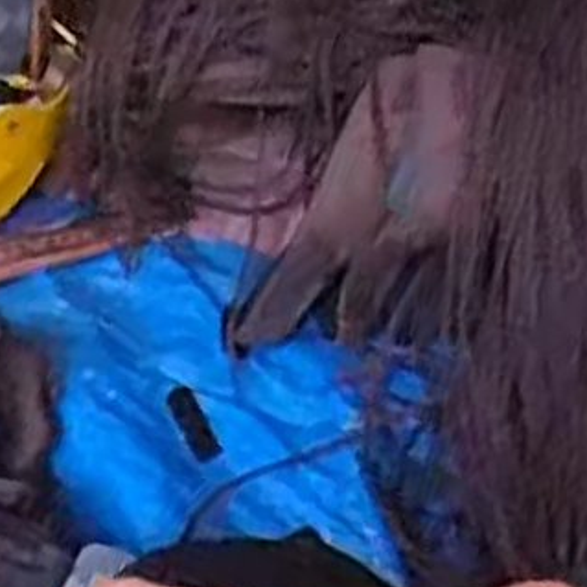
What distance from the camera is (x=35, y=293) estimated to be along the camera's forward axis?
0.940 meters

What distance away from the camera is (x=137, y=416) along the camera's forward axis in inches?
34.93

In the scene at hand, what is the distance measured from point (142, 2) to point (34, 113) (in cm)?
11.0

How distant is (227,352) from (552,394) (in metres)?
0.217

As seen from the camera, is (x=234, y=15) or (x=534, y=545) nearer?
(x=534, y=545)

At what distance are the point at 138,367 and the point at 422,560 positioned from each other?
8.94 inches

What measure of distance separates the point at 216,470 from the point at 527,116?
0.971 feet

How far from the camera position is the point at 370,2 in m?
0.927

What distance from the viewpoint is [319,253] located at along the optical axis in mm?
884

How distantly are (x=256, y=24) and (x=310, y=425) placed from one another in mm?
273

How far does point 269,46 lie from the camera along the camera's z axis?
0.928 meters

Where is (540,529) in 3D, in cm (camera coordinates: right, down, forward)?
(14.8, 14.1, 82.8)

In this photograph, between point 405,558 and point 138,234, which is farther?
point 138,234

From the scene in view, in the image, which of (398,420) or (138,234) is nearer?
(398,420)

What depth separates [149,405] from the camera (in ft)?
2.943

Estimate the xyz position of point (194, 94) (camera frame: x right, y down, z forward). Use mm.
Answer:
(-70, -139, 948)

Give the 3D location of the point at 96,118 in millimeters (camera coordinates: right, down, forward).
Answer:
(-137, -122, 945)

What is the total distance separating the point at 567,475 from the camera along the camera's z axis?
833 mm

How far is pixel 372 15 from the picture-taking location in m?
0.929

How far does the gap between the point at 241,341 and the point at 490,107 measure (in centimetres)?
22.7

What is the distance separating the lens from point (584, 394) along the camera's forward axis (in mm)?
836
